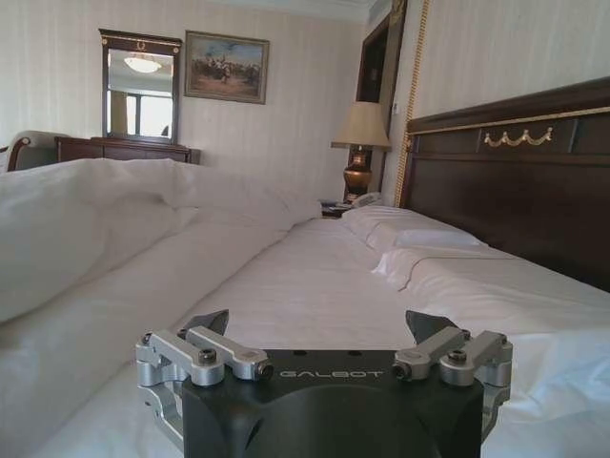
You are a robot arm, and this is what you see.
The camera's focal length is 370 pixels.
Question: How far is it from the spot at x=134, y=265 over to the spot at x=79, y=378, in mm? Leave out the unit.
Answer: 237

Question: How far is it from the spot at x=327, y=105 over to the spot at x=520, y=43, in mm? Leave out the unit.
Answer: 2577

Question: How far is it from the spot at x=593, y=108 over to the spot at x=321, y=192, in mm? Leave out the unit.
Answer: 3068

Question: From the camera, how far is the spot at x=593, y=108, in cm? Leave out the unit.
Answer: 98.9

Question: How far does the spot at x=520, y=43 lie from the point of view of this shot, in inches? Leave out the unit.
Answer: 54.0

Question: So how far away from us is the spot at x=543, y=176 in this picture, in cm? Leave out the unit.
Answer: 116.7

